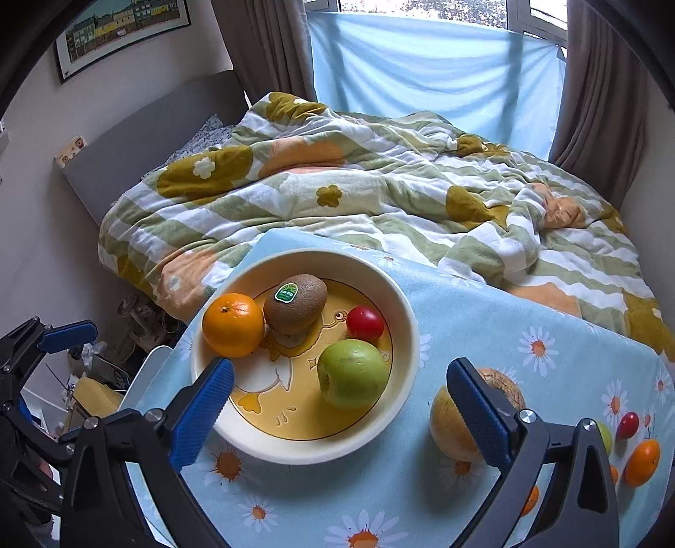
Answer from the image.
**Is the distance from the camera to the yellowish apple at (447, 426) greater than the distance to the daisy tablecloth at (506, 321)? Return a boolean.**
false

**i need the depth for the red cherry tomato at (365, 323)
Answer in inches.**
8 in

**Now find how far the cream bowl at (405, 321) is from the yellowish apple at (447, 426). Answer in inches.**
4 in

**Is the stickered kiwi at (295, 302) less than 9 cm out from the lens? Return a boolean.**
false

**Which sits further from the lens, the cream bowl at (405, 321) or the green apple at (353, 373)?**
the cream bowl

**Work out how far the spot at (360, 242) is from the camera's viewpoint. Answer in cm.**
51 cm

